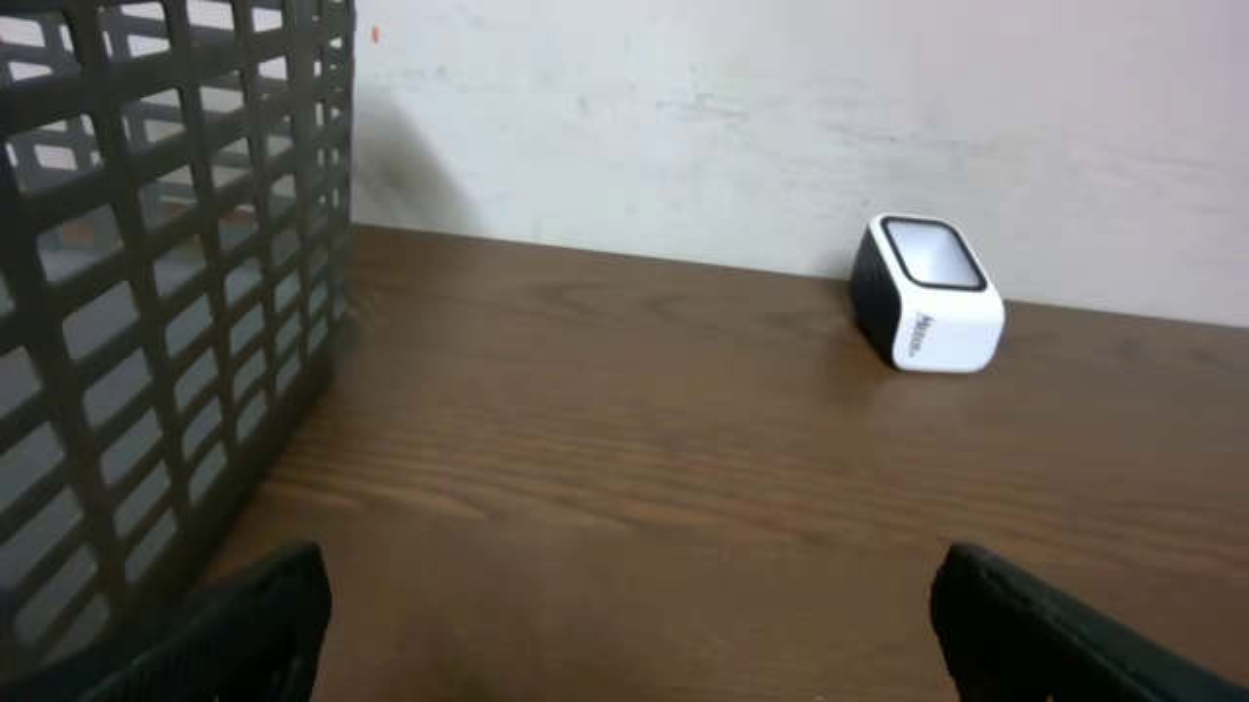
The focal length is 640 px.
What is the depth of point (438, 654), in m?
0.25
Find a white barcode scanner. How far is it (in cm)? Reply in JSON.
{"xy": [926, 299], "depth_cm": 47.0}
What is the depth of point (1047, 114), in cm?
55.6
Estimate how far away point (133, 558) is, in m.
0.21
